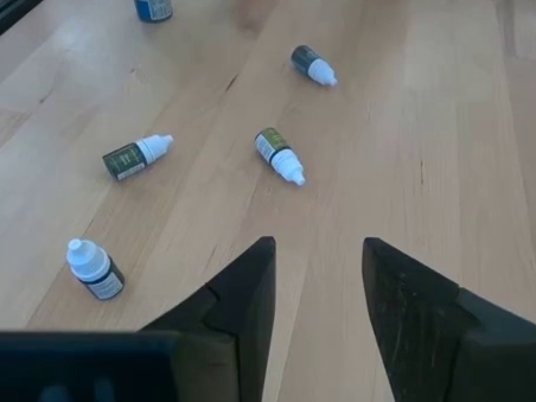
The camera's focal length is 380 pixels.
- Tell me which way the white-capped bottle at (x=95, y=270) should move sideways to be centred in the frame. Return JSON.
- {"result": "right"}
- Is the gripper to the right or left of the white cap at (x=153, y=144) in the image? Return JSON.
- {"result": "right"}
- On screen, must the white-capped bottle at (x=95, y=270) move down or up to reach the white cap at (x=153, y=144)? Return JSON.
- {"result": "up"}
